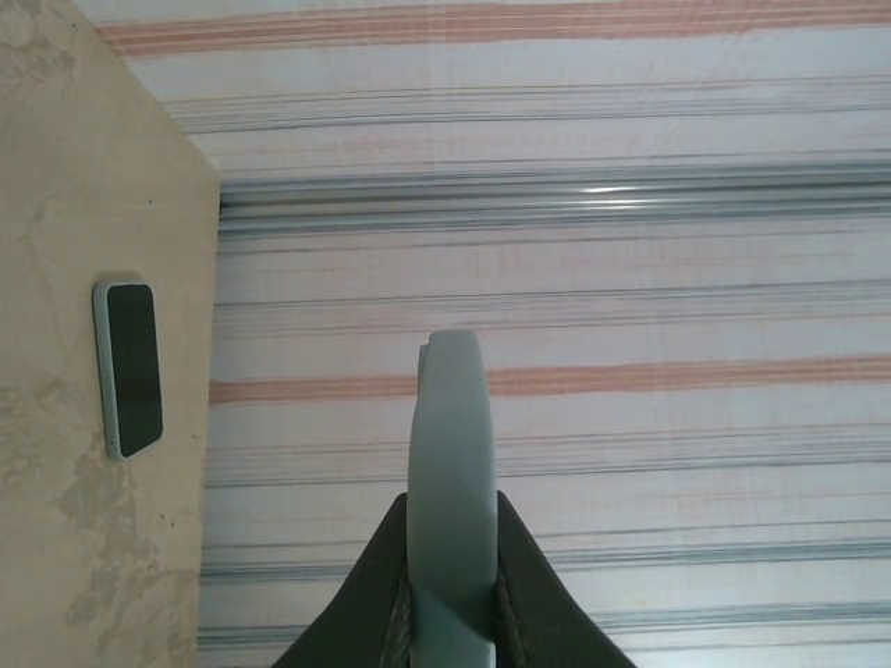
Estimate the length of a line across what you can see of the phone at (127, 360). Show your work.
Actual size ≈ 14.8 cm
Edge pixels: (121, 282), (136, 453)
Apparent size = √((136 - 121)² + (453 - 282)²) = 172 px
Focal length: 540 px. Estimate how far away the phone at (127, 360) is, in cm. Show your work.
Depth = focal length × actual size / apparent size = 540 × 14.8 / 172 = 46.5 cm
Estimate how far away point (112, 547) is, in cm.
44.7
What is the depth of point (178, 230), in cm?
58.1
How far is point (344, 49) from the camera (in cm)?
48.8
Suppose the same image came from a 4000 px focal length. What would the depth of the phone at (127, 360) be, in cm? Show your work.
Depth = focal length × actual size / apparent size = 4000 × 14.8 / 172 = 344.2 cm
